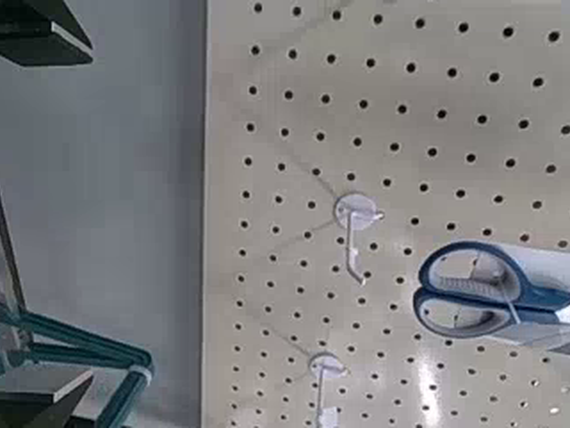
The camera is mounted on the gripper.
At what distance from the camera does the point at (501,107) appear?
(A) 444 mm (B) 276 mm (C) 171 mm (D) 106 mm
(B) 276 mm
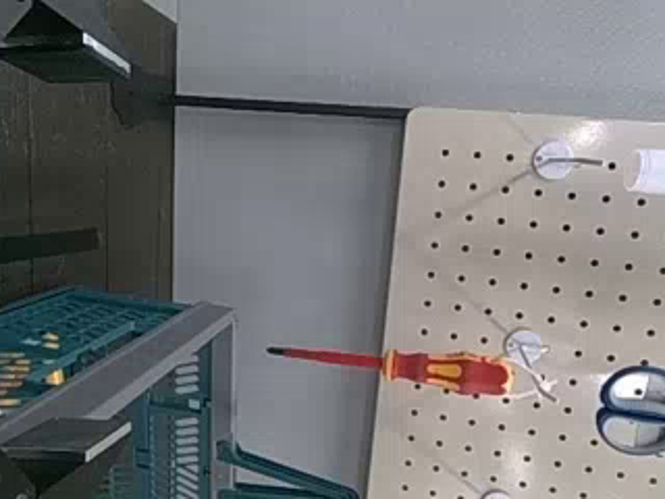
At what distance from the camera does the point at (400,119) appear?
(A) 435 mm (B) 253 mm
(A) 435 mm
